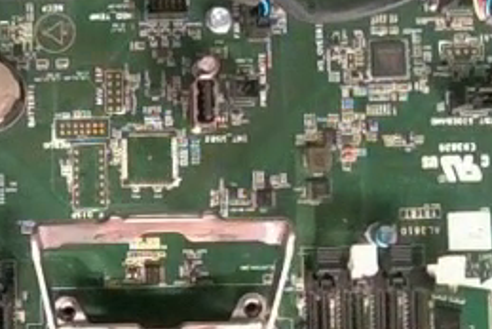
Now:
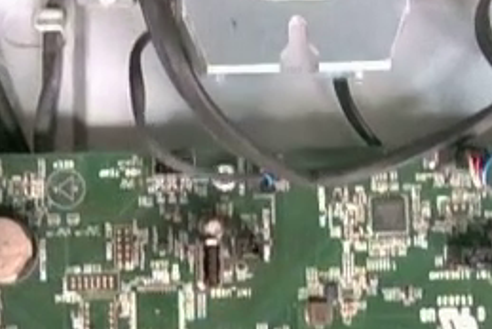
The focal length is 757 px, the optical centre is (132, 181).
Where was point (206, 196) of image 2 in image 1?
[200, 40]
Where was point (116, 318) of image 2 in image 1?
[107, 165]
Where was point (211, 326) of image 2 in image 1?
[205, 173]
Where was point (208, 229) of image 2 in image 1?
[202, 65]
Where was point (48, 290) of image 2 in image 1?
[36, 136]
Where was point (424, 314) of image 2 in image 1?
[426, 161]
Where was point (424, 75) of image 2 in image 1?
out of view
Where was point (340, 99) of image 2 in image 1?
out of view
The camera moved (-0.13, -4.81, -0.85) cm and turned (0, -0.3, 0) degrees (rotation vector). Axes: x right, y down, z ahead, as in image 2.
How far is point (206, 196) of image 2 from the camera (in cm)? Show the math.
In image 1: (200, 40)
Lens distortion: small
With the camera's turn undone = (200, 40) rotated by (0, 0.3, 0) degrees = (204, 40)
Parallax in y = 40 - 196 = -156 px
Pixels from centre = 40 - 181 = -141 px
Depth = (focal length × move down - pixels from centre × move ahead) / parallax = (757 × (-4.81) - (-141) × (-0.85)) / (-156) = (-3641.17 - 119.85) / (-156) = -3761.02 / (-156) = 24.1 cm
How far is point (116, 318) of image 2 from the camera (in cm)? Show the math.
In image 1: (107, 165)
Lens distortion: small
With the camera's turn undone = (107, 165) rotated by (0, 0.3, 0) degrees = (111, 165)
Parallax in y = 165 - 318 = -153 px
Pixels from centre = 165 - 181 = -16 px
Depth = (focal length × move down - pixels from centre × move ahead) / parallax = (757 × (-4.81) - (-16) × (-0.85)) / (-153) = (-3641.17 - 13.6) / (-153) = -3654.77 / (-153) = 23.9 cm
